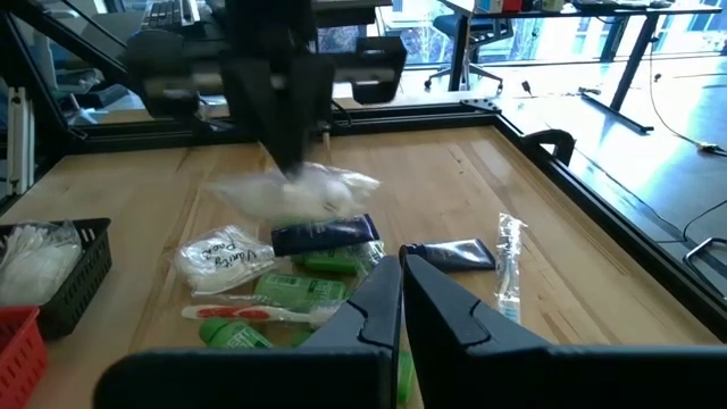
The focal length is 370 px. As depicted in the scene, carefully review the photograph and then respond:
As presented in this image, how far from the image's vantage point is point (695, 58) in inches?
149.63

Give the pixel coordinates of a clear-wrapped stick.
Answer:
[507,267]

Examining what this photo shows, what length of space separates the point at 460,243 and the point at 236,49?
282 mm

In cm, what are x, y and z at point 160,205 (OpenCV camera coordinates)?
(-27.1, 0.2, 47.0)

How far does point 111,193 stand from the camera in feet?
1.599

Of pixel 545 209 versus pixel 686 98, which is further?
pixel 686 98

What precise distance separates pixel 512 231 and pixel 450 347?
15.08 inches

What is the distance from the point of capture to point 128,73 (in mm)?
222

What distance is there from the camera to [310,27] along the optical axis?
0.252 meters

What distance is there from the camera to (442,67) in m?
3.501

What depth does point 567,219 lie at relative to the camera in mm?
453

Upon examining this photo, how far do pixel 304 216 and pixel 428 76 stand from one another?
11.277ft

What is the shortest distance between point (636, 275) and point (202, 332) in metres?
0.422

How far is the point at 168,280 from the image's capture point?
36.6 cm

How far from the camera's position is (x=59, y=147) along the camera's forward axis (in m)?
0.558

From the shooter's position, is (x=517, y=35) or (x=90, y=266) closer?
(x=90, y=266)

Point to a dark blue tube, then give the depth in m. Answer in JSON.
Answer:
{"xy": [324, 234], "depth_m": 0.353}

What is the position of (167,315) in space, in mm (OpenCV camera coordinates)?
(-186, 102, 332)

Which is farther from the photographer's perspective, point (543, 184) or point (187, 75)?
point (543, 184)
